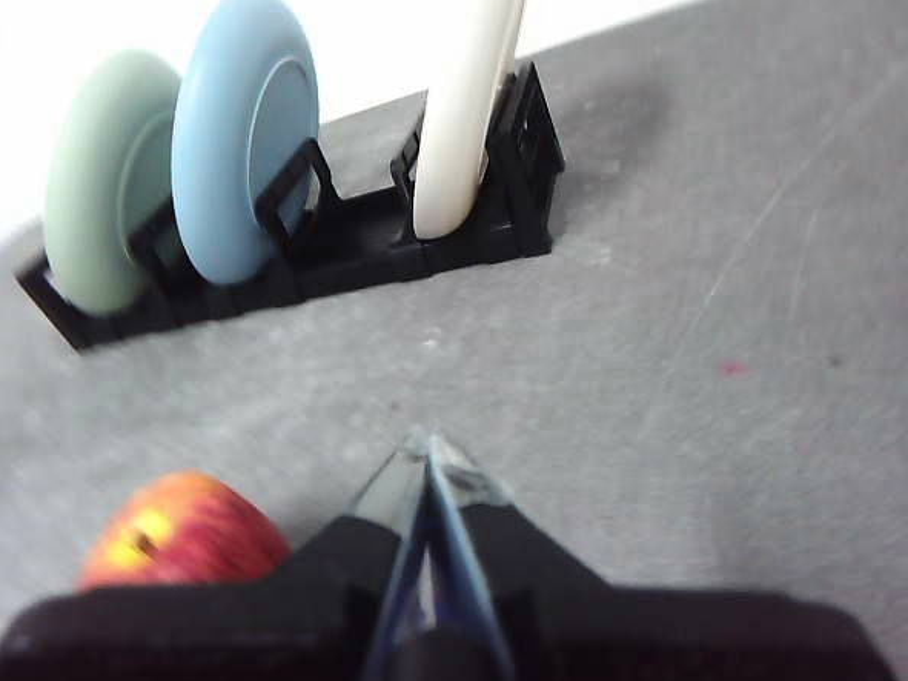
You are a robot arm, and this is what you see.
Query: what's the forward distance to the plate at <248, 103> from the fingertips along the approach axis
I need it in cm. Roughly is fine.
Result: 31 cm
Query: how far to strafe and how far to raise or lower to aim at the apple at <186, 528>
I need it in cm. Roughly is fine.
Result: Left 8 cm and down 8 cm
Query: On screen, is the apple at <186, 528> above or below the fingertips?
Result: Below
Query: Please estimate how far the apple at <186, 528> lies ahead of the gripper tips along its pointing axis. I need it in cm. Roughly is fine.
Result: 8 cm
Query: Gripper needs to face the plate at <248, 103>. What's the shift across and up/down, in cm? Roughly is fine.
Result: Left 10 cm and up 4 cm
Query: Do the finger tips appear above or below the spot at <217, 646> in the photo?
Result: Above
